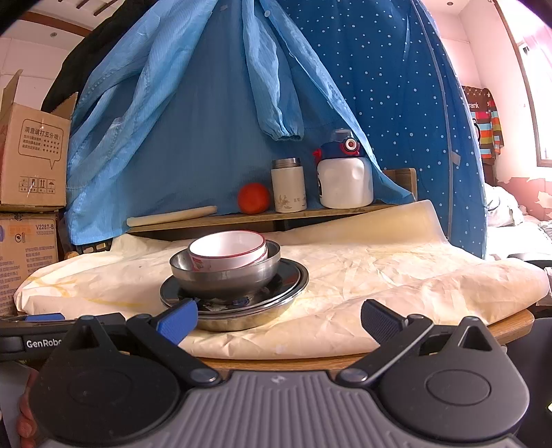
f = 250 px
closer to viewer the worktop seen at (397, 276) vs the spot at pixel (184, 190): The worktop seen at (397, 276).
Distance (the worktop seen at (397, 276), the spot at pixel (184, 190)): 0.51 metres.
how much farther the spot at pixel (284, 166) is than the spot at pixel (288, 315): 0.26 metres.
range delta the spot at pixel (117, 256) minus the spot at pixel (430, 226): 0.11 metres.
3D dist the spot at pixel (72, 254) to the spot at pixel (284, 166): 0.49 metres.
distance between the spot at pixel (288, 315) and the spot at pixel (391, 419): 0.19 metres.
